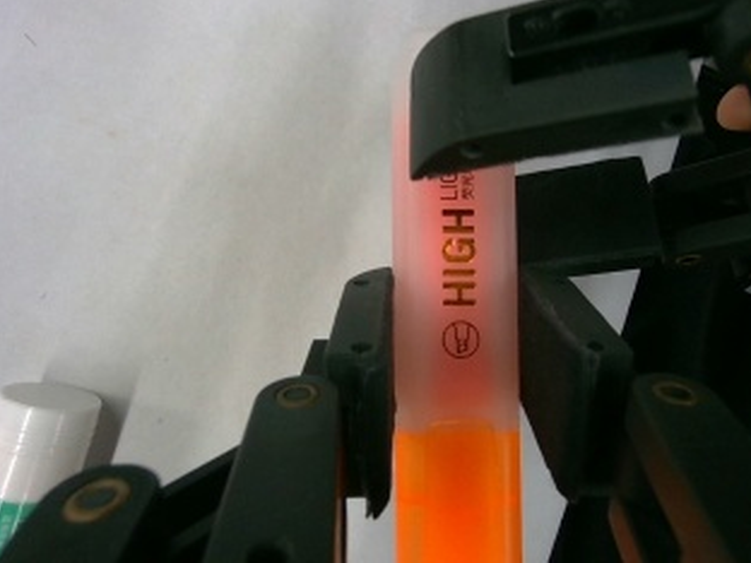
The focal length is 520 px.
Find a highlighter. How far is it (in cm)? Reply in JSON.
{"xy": [456, 256], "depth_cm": 8.1}
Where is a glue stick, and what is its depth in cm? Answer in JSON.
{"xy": [42, 424], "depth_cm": 13.8}
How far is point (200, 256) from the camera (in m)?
0.168
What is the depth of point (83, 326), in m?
0.162
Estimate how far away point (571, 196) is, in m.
0.115
